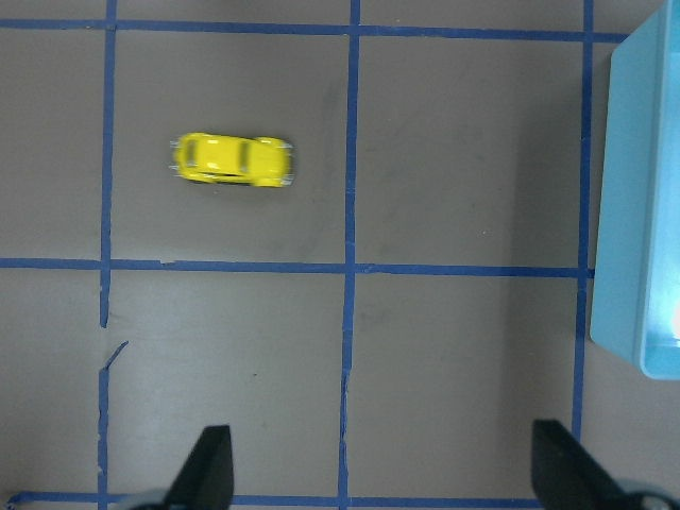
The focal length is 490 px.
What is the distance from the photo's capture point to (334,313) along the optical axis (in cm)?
50.4

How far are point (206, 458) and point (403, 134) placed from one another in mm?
425

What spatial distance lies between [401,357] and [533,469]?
1.195 ft

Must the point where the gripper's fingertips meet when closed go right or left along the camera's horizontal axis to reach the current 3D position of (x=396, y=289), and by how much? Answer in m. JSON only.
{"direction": "right", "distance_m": 0.044}

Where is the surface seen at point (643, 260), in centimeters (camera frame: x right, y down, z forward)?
(25.6, 0.5, 41.9)

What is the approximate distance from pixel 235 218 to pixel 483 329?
278 millimetres

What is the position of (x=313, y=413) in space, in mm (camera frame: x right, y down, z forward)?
(-29, 163, 507)

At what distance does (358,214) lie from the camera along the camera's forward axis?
0.502 metres

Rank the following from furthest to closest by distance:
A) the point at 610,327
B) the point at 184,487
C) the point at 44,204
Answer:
the point at 44,204
the point at 610,327
the point at 184,487

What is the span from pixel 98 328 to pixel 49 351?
0.055 meters

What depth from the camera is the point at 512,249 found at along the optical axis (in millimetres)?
505

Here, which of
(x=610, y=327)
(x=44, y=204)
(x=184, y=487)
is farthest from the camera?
(x=44, y=204)

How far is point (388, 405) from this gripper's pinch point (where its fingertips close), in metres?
0.362

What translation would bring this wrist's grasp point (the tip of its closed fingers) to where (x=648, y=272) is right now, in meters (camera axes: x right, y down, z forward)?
(0.243, -0.043, 0.250)

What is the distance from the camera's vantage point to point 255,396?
0.506 m

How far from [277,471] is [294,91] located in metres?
0.388

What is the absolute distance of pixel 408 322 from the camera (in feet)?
1.659

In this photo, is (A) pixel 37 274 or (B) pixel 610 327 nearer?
(B) pixel 610 327

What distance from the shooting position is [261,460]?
0.507 meters

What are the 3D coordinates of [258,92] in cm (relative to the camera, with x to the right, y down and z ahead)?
(-8.4, -16.4, 49.9)

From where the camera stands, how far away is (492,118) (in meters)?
0.501

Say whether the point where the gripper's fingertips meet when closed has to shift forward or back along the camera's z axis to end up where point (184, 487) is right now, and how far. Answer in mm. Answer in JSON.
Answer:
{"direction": "back", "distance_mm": 48}

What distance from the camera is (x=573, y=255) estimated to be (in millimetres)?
506

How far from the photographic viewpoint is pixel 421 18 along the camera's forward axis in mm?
497

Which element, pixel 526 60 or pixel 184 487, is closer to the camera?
pixel 184 487

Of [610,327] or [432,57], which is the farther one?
[432,57]

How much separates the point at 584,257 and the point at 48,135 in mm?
558
